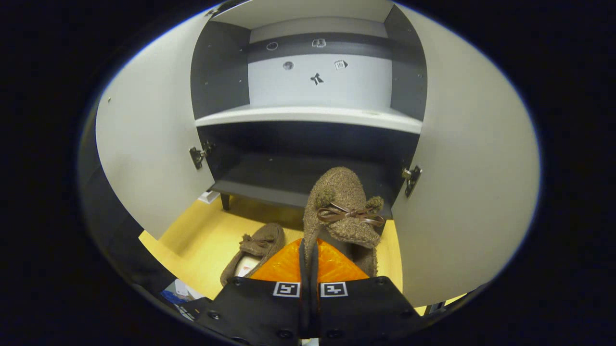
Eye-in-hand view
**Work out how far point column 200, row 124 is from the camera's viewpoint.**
261 mm

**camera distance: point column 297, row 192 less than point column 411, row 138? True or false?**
false

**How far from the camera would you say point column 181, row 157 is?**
244 mm

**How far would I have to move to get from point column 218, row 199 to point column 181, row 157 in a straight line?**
254 mm

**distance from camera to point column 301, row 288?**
63 mm

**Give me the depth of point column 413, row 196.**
198 mm

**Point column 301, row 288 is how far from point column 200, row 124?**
368 mm

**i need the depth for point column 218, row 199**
456 mm

